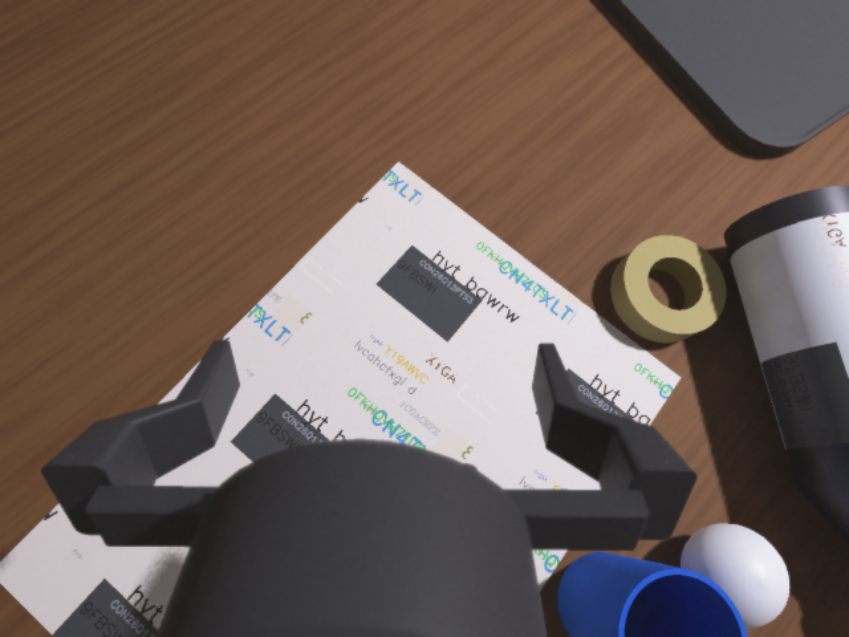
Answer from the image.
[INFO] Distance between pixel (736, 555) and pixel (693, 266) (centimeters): 15.3
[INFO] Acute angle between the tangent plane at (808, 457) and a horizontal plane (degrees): 88
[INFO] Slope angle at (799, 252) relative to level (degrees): 45
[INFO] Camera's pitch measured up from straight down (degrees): 18
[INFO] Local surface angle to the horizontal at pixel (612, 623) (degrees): 90
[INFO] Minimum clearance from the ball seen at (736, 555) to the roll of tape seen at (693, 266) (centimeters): 9.7
